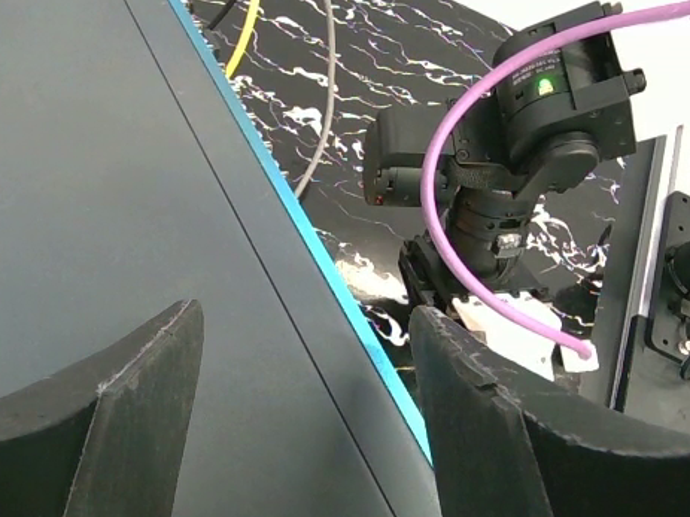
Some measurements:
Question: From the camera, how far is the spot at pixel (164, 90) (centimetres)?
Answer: 20.3 cm.

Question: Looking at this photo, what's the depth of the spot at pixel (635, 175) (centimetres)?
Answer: 68.8 cm.

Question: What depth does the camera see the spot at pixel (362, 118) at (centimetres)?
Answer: 62.2 cm.

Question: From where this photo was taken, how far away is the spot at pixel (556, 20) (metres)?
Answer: 0.319 m.

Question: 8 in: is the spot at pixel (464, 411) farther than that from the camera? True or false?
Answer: False.

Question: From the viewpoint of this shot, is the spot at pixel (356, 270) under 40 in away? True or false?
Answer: True.

